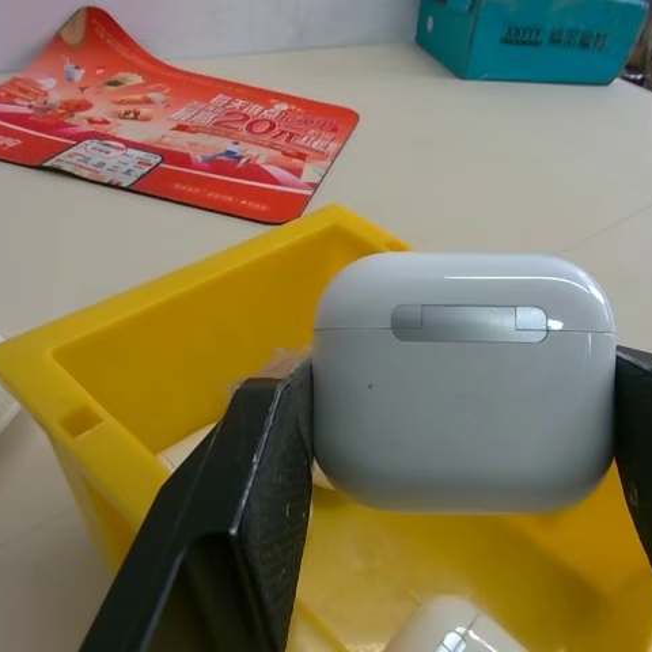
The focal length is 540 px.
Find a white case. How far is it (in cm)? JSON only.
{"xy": [462, 386], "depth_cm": 8.8}
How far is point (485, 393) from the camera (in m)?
0.088
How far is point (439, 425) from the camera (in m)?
0.088
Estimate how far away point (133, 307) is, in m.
0.161
